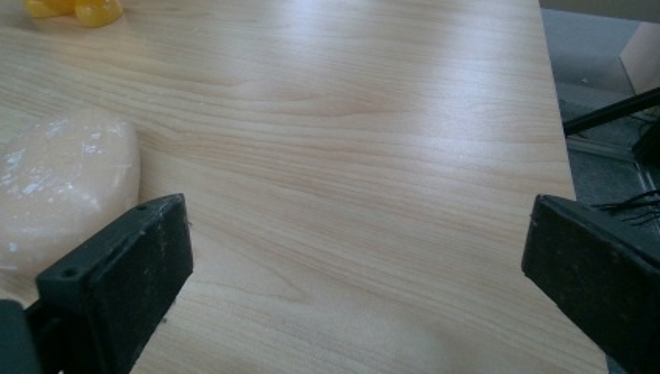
Q: Which of the surface at x=64, y=317 and the surface at x=428, y=141 is the camera farther from? Use a full sentence.
A: Given the surface at x=64, y=317 and the surface at x=428, y=141, the farther one from the lens is the surface at x=428, y=141.
Q: Do you think the surface at x=313, y=250 or the surface at x=461, y=165 is closer to the camera? Use a full sentence.
A: Of the surface at x=313, y=250 and the surface at x=461, y=165, the lower depth value goes to the surface at x=313, y=250.
Q: In the actual world, the surface at x=414, y=86 is how far from the surface at x=313, y=250? Use a full sentence.
A: The Euclidean distance from the surface at x=414, y=86 to the surface at x=313, y=250 measures 14.5 cm.
Q: What's the depth to the surface at x=572, y=63? Use a full sentence.
A: Along the camera's viewing axis, the surface at x=572, y=63 is 112.7 cm out.
Q: The surface at x=271, y=88 and the surface at x=428, y=141: distance? Use a full sentence.
A: Going straight from the surface at x=271, y=88 to the surface at x=428, y=141 covers 11.0 cm.
Q: Quick one: depth of the surface at x=271, y=88? Use a full sentence.
A: The depth of the surface at x=271, y=88 is 22.9 cm.
Q: What's the depth of the surface at x=414, y=86 in this frame? Use a full sentence.
A: The surface at x=414, y=86 lies at roughly 23.0 cm from the camera.
